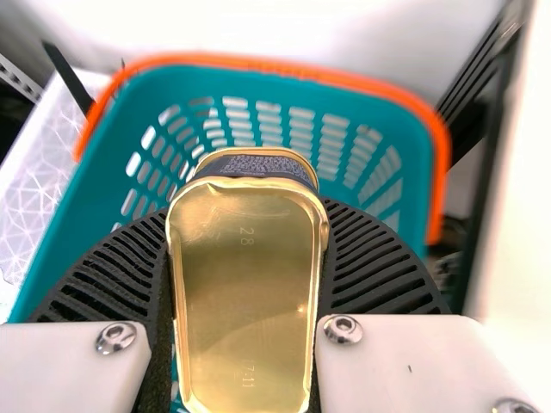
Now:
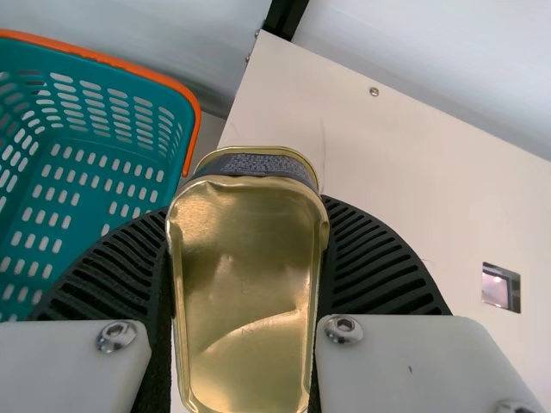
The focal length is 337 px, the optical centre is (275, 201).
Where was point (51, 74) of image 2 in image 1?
[223, 98]
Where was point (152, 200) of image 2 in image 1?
hidden
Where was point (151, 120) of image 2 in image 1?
[343, 143]
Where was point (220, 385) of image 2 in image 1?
moved
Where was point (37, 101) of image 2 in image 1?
[207, 135]
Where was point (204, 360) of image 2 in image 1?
moved
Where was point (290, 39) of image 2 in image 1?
out of view
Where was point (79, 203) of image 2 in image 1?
hidden
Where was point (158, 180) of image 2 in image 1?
hidden
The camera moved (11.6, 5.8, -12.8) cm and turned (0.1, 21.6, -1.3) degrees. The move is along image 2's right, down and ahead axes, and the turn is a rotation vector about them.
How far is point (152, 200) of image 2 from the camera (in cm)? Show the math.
Match in image 1: hidden, so can't triangulate
Depth ≈ 55.7 cm
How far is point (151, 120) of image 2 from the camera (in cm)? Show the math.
Match in image 1: (343, 143)
Lens distortion: small
With the camera's turn undone = (343, 143) rotated by (-0.1, -21.6, 1.3) degrees = (216, 144)
Disparity in x = 216 - 151 = 65 px
Pixels from centre = 216 - 275 = -59 px
Depth = (focal length * move right - pixels from centre * move ahead) / disparity = (337 * 11.6 - (-59) * (-12.8)) / 65 = (3909.2 - 755.2) / 65 = 3154 / 65 = 48.5 cm
